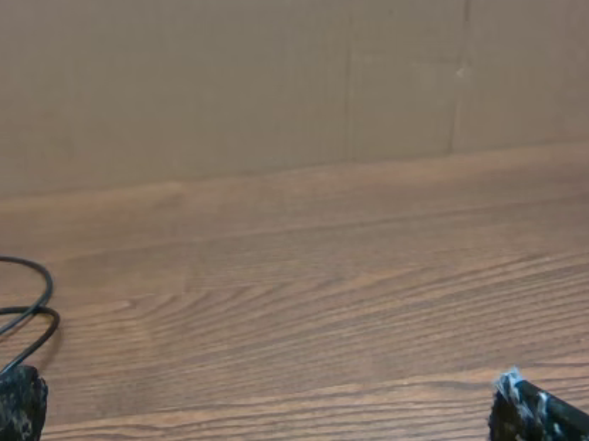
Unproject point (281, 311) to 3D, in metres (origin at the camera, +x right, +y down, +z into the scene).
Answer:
(-0.011, 0.074, 0.372)

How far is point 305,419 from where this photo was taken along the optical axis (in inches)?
11.09

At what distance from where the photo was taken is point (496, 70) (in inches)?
24.04

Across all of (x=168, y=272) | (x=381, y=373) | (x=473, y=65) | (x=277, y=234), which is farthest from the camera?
(x=473, y=65)

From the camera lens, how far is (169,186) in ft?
1.970

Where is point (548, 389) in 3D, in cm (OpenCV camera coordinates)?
(16.2, 10.8, 29.6)

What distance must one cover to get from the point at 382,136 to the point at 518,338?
13.93 inches

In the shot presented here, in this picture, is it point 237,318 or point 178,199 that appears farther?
point 178,199

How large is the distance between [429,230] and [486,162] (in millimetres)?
208

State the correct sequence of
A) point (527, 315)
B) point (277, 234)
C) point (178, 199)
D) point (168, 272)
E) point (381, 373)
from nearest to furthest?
point (381, 373) → point (527, 315) → point (168, 272) → point (277, 234) → point (178, 199)

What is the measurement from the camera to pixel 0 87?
0.530 meters

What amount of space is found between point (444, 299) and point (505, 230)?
0.138m

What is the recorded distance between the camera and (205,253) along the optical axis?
452 millimetres

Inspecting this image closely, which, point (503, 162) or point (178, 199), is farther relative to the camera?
point (503, 162)

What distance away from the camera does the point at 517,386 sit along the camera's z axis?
3.49 inches

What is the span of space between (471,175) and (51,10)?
1.735 ft

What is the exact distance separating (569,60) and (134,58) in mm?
554

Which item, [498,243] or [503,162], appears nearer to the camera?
[498,243]

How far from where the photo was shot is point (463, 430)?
0.272 metres

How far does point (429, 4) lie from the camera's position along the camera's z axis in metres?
0.564

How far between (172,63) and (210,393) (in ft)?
1.312

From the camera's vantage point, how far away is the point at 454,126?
0.636 meters

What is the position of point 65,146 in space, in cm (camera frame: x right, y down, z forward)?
(-28.9, -9.3, 57.2)
